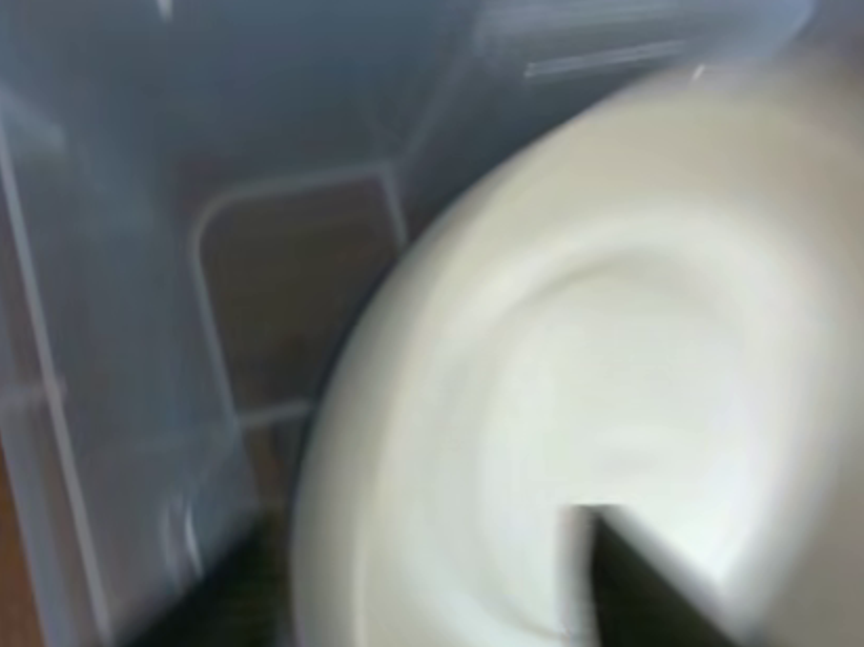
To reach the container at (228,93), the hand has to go left.
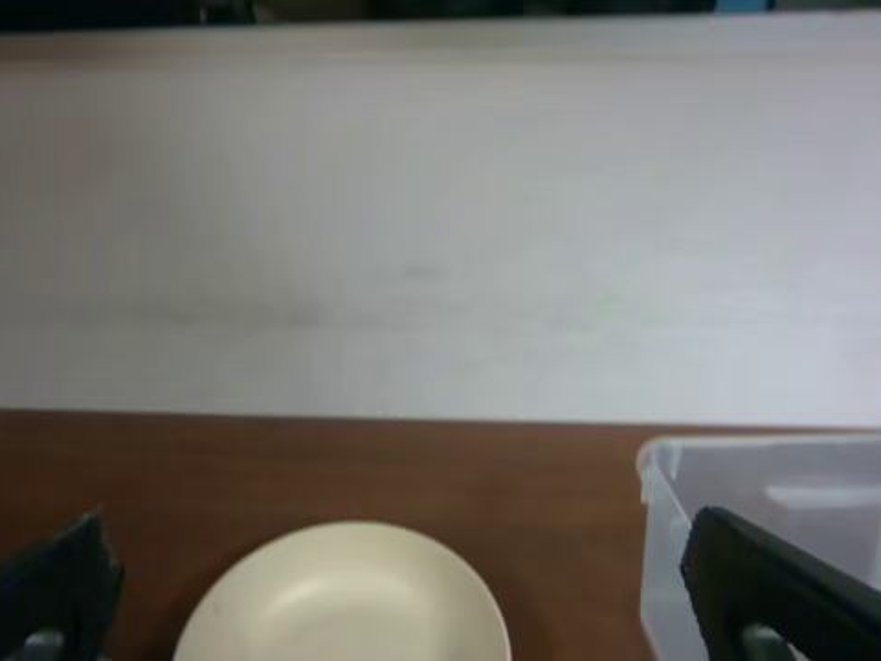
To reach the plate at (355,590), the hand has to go left.
